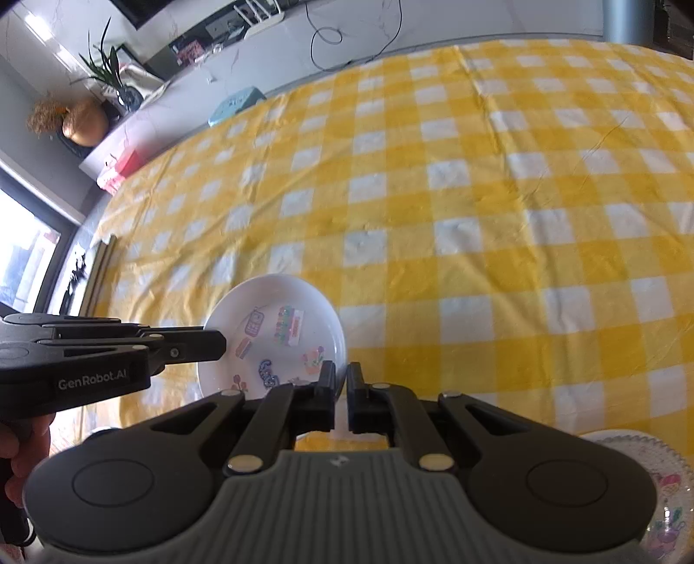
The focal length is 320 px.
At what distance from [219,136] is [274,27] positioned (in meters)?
1.087

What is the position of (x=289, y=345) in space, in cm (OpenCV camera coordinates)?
(-2.7, 2.8, 17.0)

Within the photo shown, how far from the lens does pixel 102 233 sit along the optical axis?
462 mm

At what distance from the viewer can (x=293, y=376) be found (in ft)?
0.542

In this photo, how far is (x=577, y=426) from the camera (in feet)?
0.416

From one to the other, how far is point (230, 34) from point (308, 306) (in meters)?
1.689

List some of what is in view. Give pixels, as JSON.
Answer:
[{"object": "patterned plate", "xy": [663, 485]}]

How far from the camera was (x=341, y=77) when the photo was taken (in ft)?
1.150

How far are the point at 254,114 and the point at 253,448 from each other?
44.3 centimetres

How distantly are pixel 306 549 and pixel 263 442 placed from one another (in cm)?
3.0

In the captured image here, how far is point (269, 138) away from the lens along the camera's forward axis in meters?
0.340

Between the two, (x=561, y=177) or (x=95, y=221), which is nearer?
(x=561, y=177)

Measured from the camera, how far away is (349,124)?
0.294 m

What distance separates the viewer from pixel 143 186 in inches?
17.79

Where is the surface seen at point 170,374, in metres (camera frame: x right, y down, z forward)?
(-0.149, 0.071, 0.249)

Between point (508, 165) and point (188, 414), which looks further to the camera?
point (508, 165)

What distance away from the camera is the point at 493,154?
0.216 meters

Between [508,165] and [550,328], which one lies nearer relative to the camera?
[550,328]
